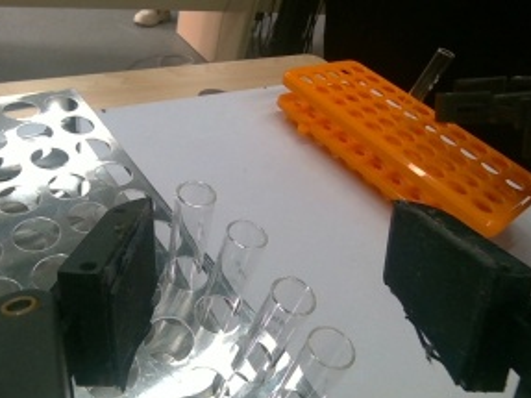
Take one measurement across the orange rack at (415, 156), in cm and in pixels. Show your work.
Actual size ~ 24.1 cm
Edge pixels: (286, 74), (513, 220)
Apparent size = sqrt((513 - 286)**2 + (220 - 74)**2) = 270 px
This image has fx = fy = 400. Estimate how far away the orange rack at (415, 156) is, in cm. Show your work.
Distance = focal length * actual size / apparent size = 400 * 24.1 / 270 = 35.7 cm
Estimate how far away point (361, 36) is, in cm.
130.5
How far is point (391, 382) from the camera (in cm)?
24.3
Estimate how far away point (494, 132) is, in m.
1.00
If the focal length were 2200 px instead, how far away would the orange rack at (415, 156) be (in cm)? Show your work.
Distance = focal length * actual size / apparent size = 2200 * 24.1 / 270 = 196.4 cm
